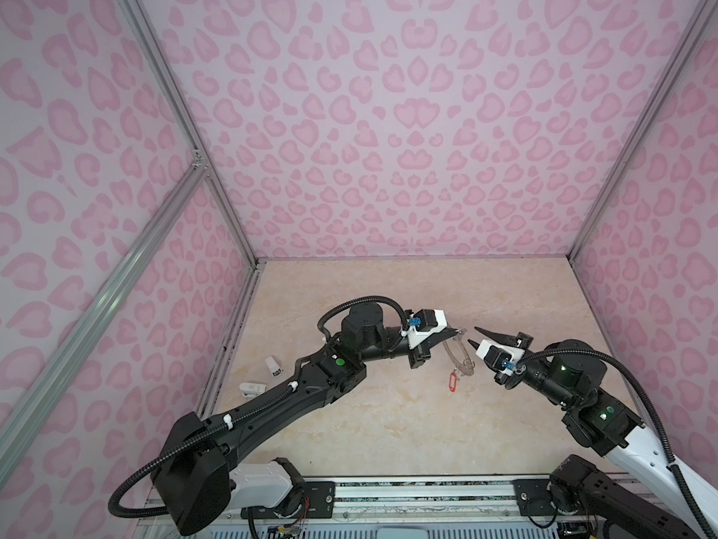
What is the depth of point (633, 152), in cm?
93.2
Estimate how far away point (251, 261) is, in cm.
124.3
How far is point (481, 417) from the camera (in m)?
0.871
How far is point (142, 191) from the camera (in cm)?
75.0
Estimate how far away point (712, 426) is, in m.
0.743
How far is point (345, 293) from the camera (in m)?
1.132
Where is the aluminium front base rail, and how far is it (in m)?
(459, 499), 0.758 m
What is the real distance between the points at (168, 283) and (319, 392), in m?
0.572
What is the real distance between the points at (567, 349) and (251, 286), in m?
1.030
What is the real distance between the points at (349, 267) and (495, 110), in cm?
67.1
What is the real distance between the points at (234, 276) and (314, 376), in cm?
77.8
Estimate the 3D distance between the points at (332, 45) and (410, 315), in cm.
65.4
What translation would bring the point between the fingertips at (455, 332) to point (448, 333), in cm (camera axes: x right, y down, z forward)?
-1.8, 0.0, -2.1
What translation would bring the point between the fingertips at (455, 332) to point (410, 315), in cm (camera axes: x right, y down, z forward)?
-9.1, -3.5, -2.5
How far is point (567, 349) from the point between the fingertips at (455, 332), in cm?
20.5
